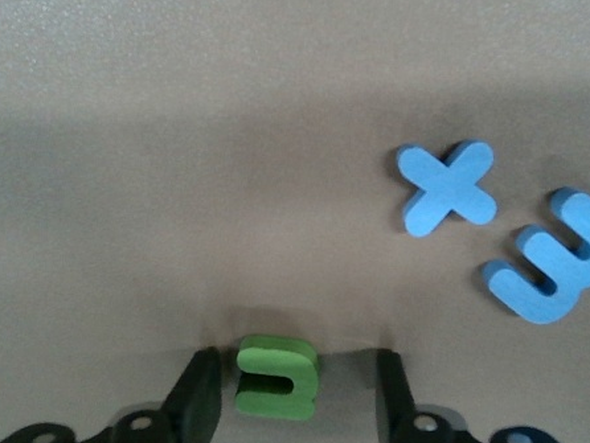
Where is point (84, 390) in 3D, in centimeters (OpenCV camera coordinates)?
(-6.6, 5.3, 16.6)

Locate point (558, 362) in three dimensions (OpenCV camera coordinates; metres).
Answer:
(0.080, 0.043, 0.152)

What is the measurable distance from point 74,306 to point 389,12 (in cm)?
12.2

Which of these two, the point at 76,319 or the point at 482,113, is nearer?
the point at 482,113

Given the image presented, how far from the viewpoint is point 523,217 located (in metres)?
0.139

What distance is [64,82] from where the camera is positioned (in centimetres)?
13.7

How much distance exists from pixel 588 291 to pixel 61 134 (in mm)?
155

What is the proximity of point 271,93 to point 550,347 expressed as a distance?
111 mm

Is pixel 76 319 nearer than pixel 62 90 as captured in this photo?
No

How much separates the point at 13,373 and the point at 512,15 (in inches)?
7.01

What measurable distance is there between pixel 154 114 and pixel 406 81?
6.7cm

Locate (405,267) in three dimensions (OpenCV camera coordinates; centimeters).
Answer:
(3.2, 1.3, 14.6)

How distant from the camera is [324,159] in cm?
13.8

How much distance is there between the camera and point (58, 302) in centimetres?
15.7

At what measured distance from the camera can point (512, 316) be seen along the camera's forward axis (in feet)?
0.486

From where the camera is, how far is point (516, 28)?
4.89 inches

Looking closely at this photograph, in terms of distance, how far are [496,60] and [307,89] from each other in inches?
1.94

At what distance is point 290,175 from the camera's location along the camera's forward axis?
0.460 feet

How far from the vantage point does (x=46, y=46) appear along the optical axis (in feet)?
0.442

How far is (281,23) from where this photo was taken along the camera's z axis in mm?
128

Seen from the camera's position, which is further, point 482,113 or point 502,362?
point 502,362
